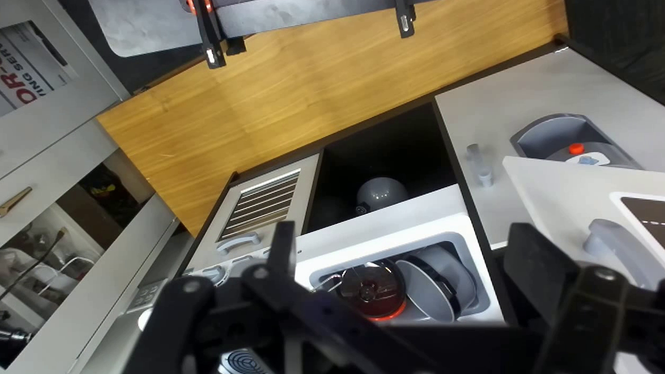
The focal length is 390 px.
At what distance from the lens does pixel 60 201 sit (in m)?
1.16

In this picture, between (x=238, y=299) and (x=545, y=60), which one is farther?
(x=545, y=60)

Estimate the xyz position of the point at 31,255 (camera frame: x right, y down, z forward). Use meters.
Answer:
(-0.839, 0.193, 1.080)

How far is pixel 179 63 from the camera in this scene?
4.678 feet

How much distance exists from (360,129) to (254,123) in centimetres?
30.0

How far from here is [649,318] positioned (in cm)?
11.1

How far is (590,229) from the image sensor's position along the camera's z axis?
0.27 meters

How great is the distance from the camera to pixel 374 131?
3.260ft

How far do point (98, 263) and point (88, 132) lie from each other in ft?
1.39

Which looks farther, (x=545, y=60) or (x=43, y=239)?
(x=43, y=239)

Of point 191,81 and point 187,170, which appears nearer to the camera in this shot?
point 191,81

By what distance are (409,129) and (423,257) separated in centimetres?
46.1

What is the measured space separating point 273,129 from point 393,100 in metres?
0.34

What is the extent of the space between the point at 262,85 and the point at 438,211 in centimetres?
62.7

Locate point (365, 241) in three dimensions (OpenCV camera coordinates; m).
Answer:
(0.051, 0.085, 0.606)

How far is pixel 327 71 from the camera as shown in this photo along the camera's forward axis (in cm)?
97.6

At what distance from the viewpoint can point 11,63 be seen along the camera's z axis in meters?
1.20

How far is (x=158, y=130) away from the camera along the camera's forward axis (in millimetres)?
1129

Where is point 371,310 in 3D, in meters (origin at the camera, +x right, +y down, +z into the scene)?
(0.069, 0.216, 0.683)

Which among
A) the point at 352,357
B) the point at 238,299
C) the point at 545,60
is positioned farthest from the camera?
the point at 545,60

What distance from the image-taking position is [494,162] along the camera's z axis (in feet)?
2.02

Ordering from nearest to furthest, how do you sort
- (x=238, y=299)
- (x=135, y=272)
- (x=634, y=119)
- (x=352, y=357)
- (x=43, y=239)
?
(x=352, y=357) → (x=238, y=299) → (x=634, y=119) → (x=43, y=239) → (x=135, y=272)

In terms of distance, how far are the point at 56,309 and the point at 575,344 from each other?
125.7 centimetres
